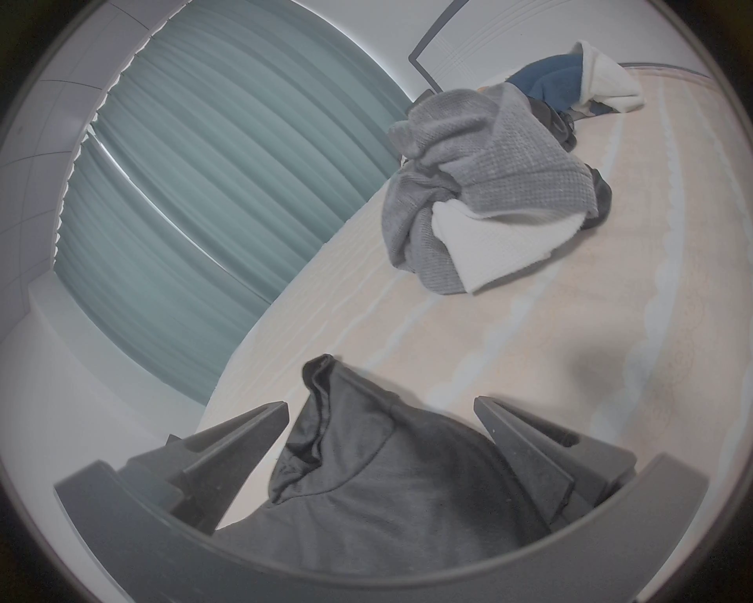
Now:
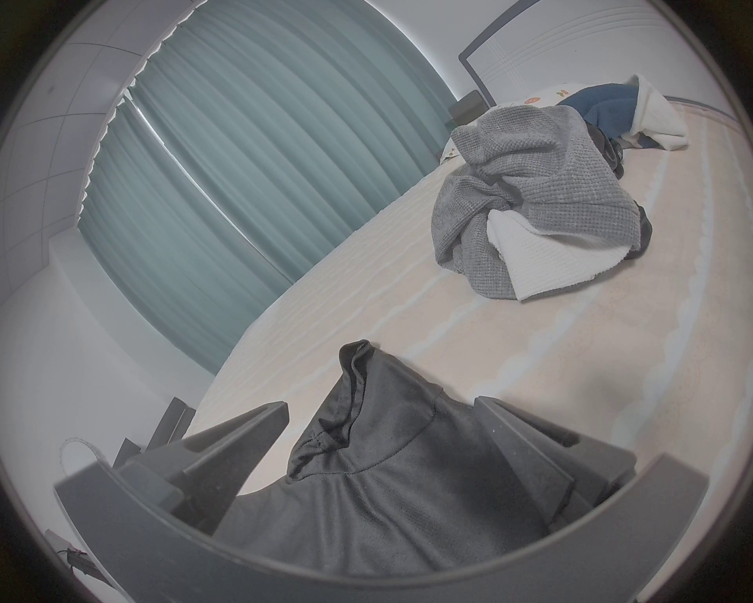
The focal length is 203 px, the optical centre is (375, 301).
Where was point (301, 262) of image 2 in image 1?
[277, 282]
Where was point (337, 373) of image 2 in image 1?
[308, 391]
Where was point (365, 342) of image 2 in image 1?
[327, 356]
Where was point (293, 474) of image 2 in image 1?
[274, 499]
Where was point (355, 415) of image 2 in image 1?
[323, 433]
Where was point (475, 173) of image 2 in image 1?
[416, 168]
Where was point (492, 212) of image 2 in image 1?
[435, 205]
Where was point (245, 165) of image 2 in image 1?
[208, 192]
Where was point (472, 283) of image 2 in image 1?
[423, 282]
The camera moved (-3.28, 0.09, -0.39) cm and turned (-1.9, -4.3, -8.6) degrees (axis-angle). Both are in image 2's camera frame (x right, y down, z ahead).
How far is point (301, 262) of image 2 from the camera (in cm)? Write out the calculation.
Match in image 1: (277, 282)
Lens distortion: small
Without the rotation = (277, 282) rotated by (1.9, 4.3, 8.6) degrees = (299, 263)
Disparity in x = 299 - 301 = -2 px, too small to triangulate
Depth by eye ≈ 138.4 cm
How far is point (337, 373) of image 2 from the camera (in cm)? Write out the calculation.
Match in image 1: (308, 391)
Lens distortion: too large to triangulate
Depth by eye ≈ 25.2 cm
